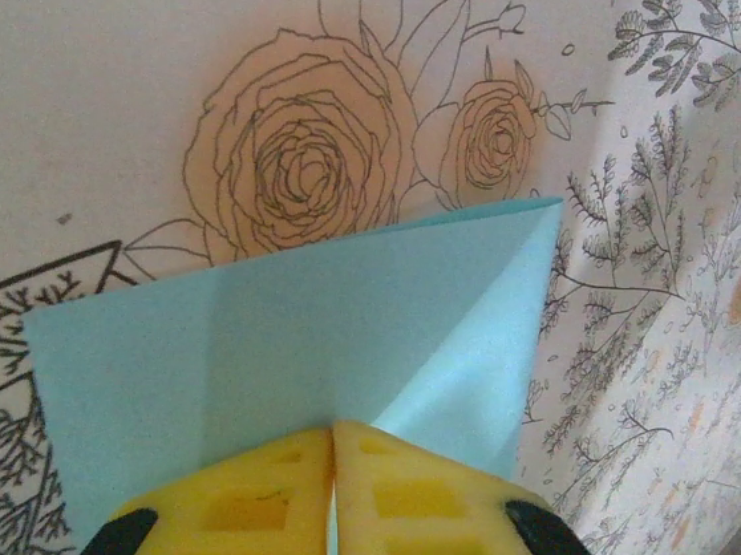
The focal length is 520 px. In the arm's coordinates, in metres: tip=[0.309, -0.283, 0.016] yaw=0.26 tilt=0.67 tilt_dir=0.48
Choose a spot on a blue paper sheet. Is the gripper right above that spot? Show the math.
Blue paper sheet: at (400, 327)
Going straight down, the gripper lands at: (329, 446)
Offset right in the image ≈ 0.014 m
Offset up in the image ≈ 0.021 m
Image right, in the arm's axes = (cos(yaw), sin(yaw)) = (cos(0.26), sin(0.26)) = (0.966, 0.257)
Image up, in the arm's axes = (-sin(yaw), cos(yaw)) = (-0.257, 0.966)
Move = offset right * image right + offset up * image up = 0.014 * (0.966, 0.257) + 0.021 * (-0.257, 0.966) = (0.008, 0.024) m
Goal = tip + move = (0.309, -0.283) + (0.008, 0.024) = (0.317, -0.259) m
Length of the move = sqrt(0.008^2 + 0.024^2) = 0.025 m
Lined up (within 0.02 m)? 0.025 >= 0.02, so no
